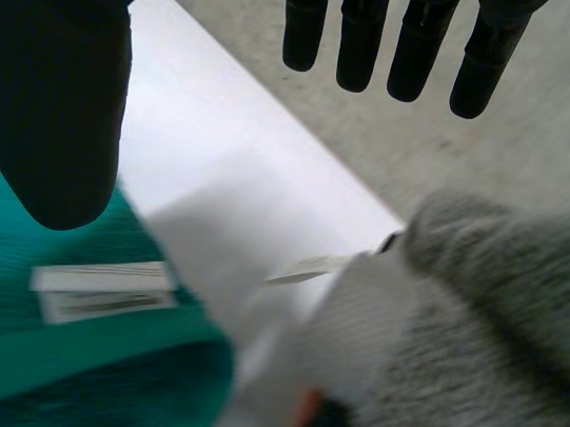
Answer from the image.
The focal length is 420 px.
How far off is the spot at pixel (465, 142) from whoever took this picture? 534 millimetres
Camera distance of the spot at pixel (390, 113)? 557 millimetres
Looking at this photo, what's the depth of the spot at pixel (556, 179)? 510 millimetres
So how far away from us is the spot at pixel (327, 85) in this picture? 563 millimetres
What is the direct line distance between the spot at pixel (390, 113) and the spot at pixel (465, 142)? 105 millimetres
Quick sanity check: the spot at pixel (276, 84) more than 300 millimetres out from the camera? Yep
